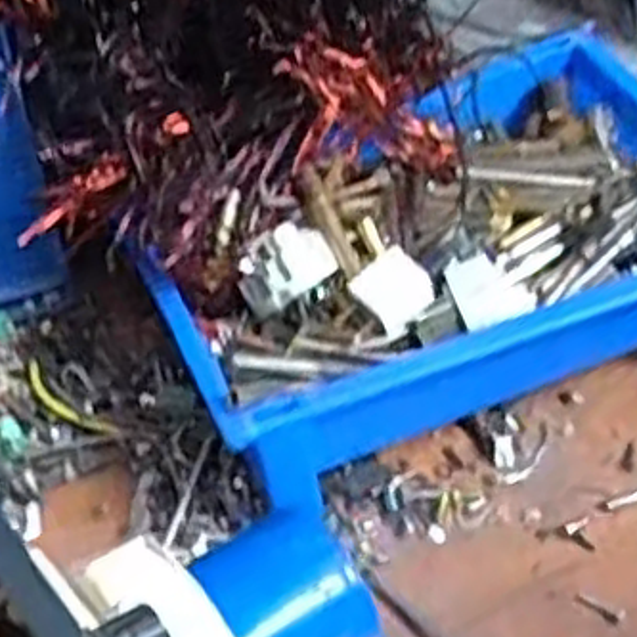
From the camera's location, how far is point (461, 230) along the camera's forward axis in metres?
0.60

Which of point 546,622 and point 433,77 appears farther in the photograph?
point 433,77

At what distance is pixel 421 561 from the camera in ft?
1.84

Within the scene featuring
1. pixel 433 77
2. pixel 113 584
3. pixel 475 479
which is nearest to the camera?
pixel 113 584

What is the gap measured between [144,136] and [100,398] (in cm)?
14.3

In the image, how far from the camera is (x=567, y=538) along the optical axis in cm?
56.1

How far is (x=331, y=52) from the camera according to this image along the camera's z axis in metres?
0.65

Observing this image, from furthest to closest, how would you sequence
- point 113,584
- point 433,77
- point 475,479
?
point 433,77 → point 475,479 → point 113,584

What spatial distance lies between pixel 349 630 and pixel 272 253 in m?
0.23

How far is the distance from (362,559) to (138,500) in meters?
0.12

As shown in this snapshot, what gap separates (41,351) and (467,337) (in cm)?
24.9

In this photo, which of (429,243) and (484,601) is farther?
(429,243)

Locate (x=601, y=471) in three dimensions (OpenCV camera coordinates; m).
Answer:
(0.147, 0.080, 0.595)

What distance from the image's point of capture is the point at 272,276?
584mm

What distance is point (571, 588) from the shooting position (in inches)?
21.30

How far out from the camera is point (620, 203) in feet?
2.01

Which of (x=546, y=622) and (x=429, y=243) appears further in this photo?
(x=429, y=243)

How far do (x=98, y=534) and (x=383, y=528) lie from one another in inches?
5.72

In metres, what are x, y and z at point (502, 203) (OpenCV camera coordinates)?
(0.098, -0.061, 0.617)

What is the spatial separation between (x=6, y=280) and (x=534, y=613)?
0.37 meters

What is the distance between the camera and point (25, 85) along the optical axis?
0.63 metres

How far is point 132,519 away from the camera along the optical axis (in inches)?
22.97

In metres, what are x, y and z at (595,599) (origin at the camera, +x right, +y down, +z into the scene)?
(0.130, 0.132, 0.533)
